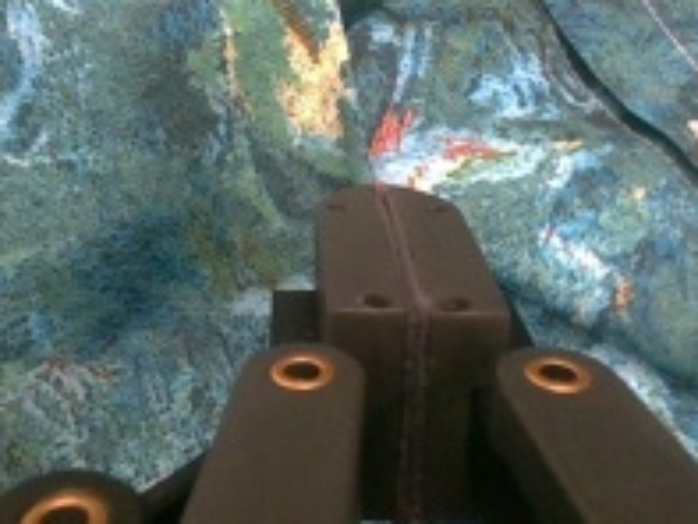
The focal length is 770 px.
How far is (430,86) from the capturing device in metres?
0.135

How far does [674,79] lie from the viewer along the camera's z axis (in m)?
0.139

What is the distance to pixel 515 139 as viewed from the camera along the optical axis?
0.129 meters

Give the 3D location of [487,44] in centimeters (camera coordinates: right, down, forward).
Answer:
(2.5, -4.0, 14.0)

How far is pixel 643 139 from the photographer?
0.132m

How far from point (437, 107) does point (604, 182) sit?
0.099 ft

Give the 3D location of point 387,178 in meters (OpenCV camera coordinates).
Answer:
(0.006, -0.013, 0.114)

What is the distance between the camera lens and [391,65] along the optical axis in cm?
13.6

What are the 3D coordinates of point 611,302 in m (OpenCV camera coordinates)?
(0.039, 0.006, 0.116)

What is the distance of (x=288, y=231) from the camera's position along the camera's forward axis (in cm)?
10.6

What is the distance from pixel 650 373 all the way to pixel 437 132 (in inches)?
1.97

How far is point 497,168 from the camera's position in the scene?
0.126 m

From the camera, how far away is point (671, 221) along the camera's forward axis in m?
0.122

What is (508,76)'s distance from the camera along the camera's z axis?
0.450ft
